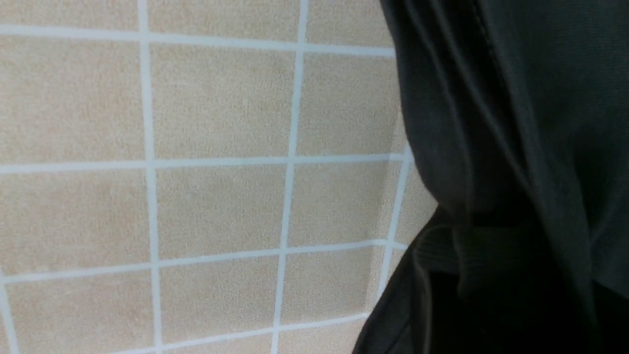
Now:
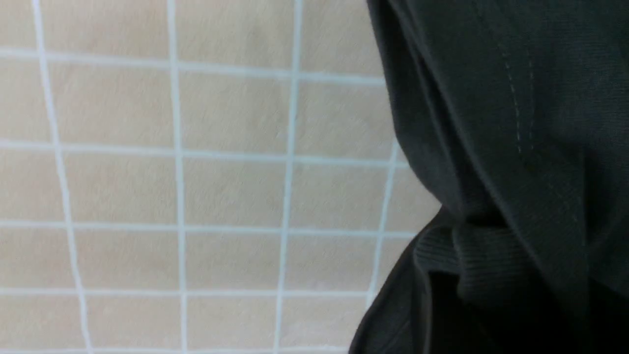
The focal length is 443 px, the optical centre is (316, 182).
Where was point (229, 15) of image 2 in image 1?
out of view
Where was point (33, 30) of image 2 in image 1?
out of view
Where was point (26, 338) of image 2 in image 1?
out of view
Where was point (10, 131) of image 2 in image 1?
out of view
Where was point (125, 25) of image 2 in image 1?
out of view
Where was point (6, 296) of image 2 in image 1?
out of view
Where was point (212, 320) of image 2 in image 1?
out of view
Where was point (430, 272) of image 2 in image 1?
on the gripper
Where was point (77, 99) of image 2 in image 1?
out of view
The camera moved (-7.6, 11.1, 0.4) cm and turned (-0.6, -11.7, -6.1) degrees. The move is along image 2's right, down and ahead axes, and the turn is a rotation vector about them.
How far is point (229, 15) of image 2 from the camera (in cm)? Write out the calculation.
Same point in image 1: out of view, so can't triangulate
Depth by eye ≈ 16.9 cm
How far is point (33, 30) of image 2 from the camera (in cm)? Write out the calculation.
Same point in image 1: out of view, so can't triangulate
Depth by eye ≈ 16.2 cm
